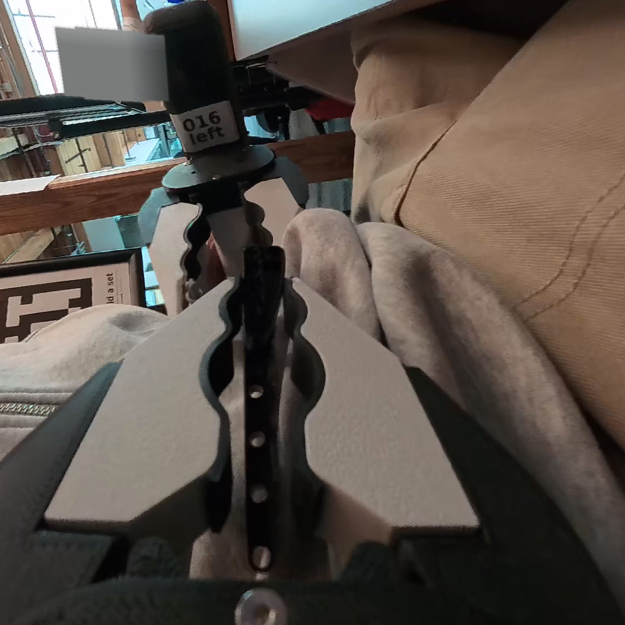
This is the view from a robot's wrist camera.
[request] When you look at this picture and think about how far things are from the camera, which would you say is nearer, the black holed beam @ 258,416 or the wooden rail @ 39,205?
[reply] That would be the black holed beam.
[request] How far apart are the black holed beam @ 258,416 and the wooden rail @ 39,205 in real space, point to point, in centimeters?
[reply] 206.3 cm
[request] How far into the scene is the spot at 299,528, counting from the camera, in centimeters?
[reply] About 11.3 cm.
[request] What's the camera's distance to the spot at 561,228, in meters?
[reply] Close to 0.131 m.
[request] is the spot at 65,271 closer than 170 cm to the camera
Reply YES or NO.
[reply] YES
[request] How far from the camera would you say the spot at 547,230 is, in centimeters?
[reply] 13.4 cm.
